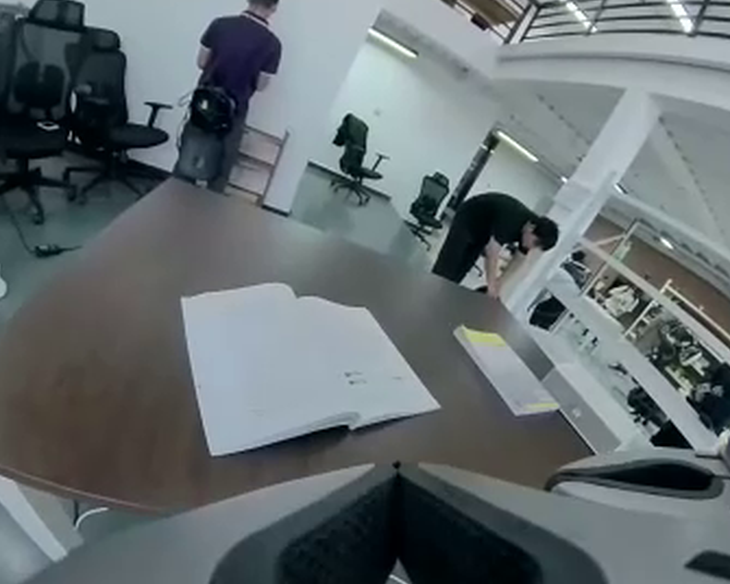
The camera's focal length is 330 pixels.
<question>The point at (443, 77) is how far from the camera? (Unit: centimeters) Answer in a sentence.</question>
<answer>Measured from the camera, the point at (443, 77) is 469.3 centimeters away.</answer>
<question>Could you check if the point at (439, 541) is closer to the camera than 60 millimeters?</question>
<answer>no</answer>
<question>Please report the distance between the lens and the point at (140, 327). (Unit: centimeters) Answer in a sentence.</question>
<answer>The point at (140, 327) appears at a camera distance of 39.4 centimeters.</answer>
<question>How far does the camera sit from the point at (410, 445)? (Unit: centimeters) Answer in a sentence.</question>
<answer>The z-distance from the camera to the point at (410, 445) is 43.3 centimeters.</answer>
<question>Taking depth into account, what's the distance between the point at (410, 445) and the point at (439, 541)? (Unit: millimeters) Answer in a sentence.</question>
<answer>The point at (439, 541) lies at a distance from the point at (410, 445) of about 388 millimeters.</answer>
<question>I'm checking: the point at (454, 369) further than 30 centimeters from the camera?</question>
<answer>yes</answer>
